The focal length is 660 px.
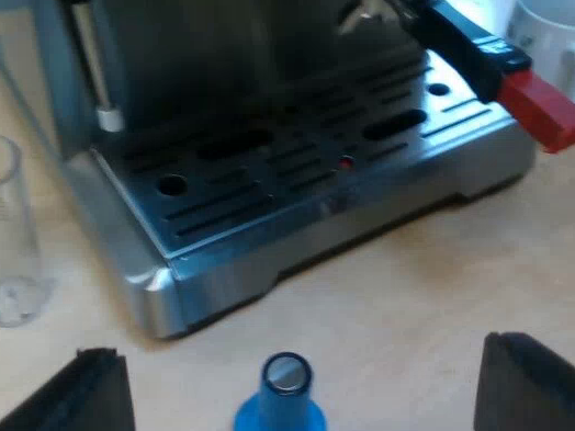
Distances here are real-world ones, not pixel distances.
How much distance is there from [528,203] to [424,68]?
0.433ft

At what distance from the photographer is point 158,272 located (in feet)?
1.203

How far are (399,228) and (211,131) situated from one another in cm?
15.1

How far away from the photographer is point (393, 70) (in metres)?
0.524

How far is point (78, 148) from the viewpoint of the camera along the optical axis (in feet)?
1.420

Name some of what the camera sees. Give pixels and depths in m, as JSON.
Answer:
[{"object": "blue tamper", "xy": [280, 419], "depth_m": 0.315}, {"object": "steam wand", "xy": [91, 60], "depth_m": 0.387}]

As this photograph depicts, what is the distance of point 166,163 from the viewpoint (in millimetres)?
429

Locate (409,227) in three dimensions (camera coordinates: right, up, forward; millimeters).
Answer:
(89, -9, 482)

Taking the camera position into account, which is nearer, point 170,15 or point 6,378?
point 6,378

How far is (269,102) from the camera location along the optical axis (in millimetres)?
486

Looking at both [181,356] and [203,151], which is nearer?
[181,356]

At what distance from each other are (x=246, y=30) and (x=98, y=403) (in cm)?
38.1

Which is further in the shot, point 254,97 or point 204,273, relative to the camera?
point 254,97

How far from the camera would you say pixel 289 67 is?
490mm

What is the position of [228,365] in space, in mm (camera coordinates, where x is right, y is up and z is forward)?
(-35, -89, 390)

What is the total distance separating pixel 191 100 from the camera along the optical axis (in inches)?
18.12

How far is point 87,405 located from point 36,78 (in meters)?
0.357

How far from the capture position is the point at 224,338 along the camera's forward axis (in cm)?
40.3
